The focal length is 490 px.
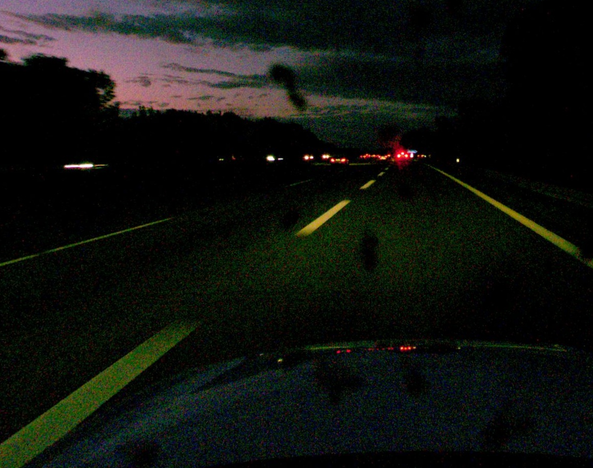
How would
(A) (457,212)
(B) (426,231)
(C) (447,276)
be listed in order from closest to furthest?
(C) (447,276) → (B) (426,231) → (A) (457,212)

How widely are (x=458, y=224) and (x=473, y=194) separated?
731 centimetres

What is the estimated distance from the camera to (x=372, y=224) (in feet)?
34.6

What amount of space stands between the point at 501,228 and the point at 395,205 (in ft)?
16.6

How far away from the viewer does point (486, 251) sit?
726 cm

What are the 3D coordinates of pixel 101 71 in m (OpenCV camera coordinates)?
(-28.30, -23.88, 78.32)

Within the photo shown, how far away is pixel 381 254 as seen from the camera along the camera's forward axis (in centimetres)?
745

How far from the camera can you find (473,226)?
381 inches

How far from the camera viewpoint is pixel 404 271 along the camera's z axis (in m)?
6.34

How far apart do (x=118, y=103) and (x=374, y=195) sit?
238ft

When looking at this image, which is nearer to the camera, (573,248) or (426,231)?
(573,248)

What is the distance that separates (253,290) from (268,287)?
0.55ft

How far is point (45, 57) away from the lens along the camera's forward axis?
68.1 meters

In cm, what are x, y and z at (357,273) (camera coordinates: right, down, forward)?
(78, 50, 639)

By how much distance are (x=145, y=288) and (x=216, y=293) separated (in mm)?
959

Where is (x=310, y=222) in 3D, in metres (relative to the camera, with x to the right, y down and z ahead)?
(0.33, -0.24, 11.31)

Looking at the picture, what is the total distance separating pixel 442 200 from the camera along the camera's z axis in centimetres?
1505

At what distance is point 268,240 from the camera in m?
9.36

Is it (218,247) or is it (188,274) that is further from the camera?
(218,247)

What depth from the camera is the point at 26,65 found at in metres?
67.4

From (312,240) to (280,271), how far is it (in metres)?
2.13

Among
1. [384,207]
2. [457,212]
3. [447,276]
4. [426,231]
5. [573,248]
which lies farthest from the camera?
[384,207]

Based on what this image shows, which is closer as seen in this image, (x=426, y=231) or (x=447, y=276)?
(x=447, y=276)
